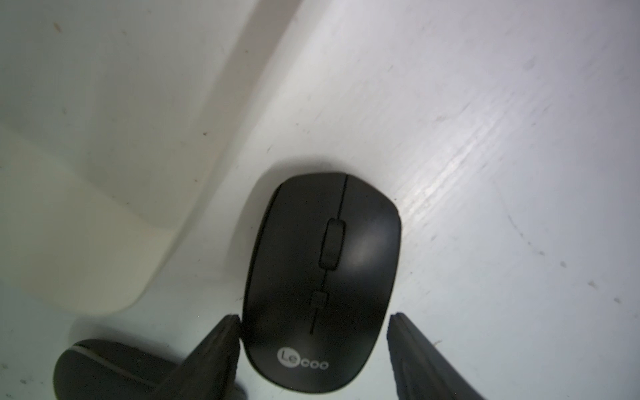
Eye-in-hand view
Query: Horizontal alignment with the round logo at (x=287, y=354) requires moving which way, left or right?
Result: Left, as far as I can tell.
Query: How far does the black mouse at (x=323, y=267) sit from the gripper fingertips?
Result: 2.8 centimeters from the fingertips.
